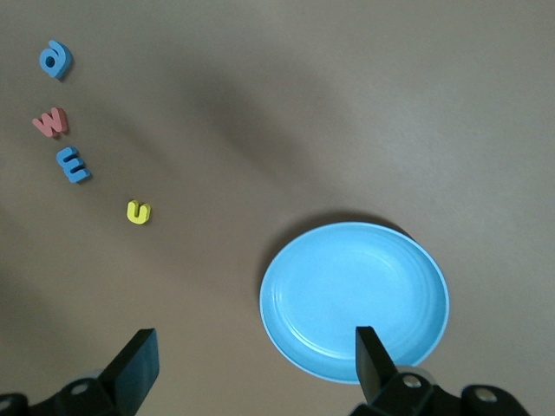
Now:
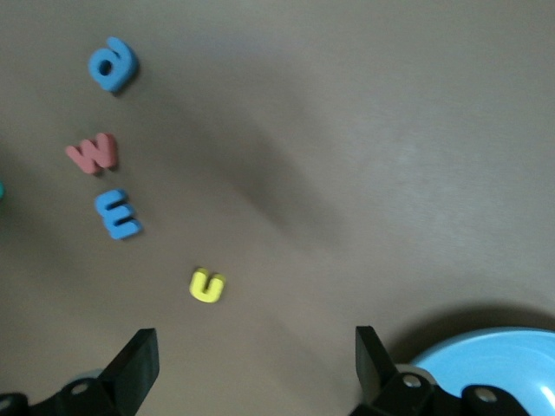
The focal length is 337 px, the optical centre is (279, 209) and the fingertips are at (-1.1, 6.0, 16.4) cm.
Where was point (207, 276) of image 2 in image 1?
[138, 205]
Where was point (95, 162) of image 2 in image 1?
[53, 129]
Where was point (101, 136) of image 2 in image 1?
[55, 110]
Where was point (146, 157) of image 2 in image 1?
[86, 123]
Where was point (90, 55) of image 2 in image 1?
[39, 53]
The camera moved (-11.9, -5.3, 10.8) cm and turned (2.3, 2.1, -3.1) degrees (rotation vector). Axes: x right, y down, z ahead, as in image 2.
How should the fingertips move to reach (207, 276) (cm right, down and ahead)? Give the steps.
In image 1: (138, 205)
Lens distortion: small
Corrected for the turn = (138, 205) rotated by (-2.3, -2.1, 3.1) degrees = (123, 210)
Disparity in x = 123 - 207 = -84 px
Pixels from centre = 123 - 279 = -156 px
Depth = (focal length * move right - pixels from centre * move ahead) / disparity = (337 * (-11.9) - (-156) * 10.8) / (-84) = (-4010.3 - (-1684.8)) / (-84) = -2325.5 / (-84) = 27.7 cm
Right of the camera = (x - centre x) * depth / focal length = (207 - 279) * 27.7 / 337 = -5.9 cm
Down from the camera = (y - centre y) * depth / focal length = (276 - 209) * 27.7 / 337 = 5.5 cm
From the fingertips = (right, down, depth) - fingertips = (-5.9, 5.5, 27.7) - (-1.1, 6.0, 16.4) = (-4.8, -0.5, 11.3) cm
If I closed now, would that point be between the fingertips? no
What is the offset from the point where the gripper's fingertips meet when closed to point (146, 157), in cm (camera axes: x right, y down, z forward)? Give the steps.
In image 1: (86, 123)
Lens distortion: small
Corrected for the turn = (86, 123) rotated by (-2.3, -2.1, 3.1) degrees = (76, 125)
Disparity in x = 76 - 146 = -70 px
Pixels from centre = 76 - 279 = -203 px
Depth = (focal length * move right - pixels from centre * move ahead) / disparity = (337 * (-11.9) - (-203) * 10.8) / (-70) = (-4010.3 - (-2192.4)) / (-70) = -1817.9 / (-70) = 26.0 cm
Right of the camera = (x - centre x) * depth / focal length = (146 - 279) * 26.0 / 337 = -10.3 cm
Down from the camera = (y - centre y) * depth / focal length = (157 - 209) * 26.0 / 337 = -4.0 cm
From the fingertips = (right, down, depth) - fingertips = (-10.3, -4.0, 26.0) - (-1.1, 6.0, 16.4) = (-9.2, -10.0, 9.6) cm
If I closed now, would that point be between the fingertips? no
